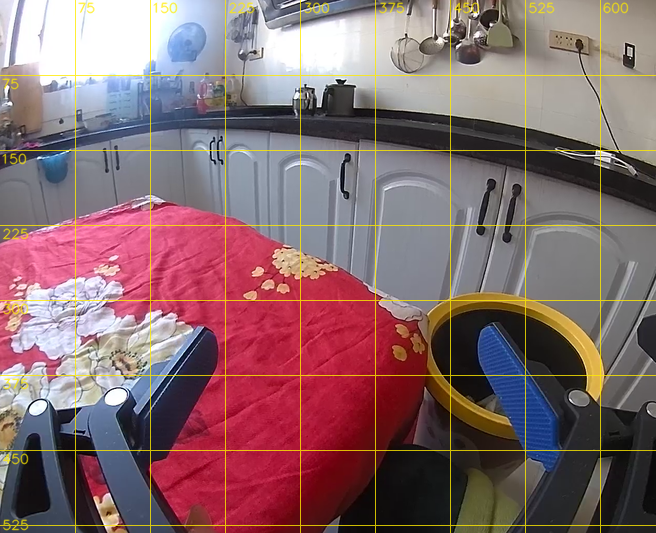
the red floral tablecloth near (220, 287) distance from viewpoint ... 373 mm.
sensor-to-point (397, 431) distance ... 277 mm.
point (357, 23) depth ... 1194 mm.
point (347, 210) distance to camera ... 903 mm.
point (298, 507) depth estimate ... 163 mm.
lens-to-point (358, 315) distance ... 332 mm.
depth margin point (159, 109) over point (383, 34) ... 596 mm.
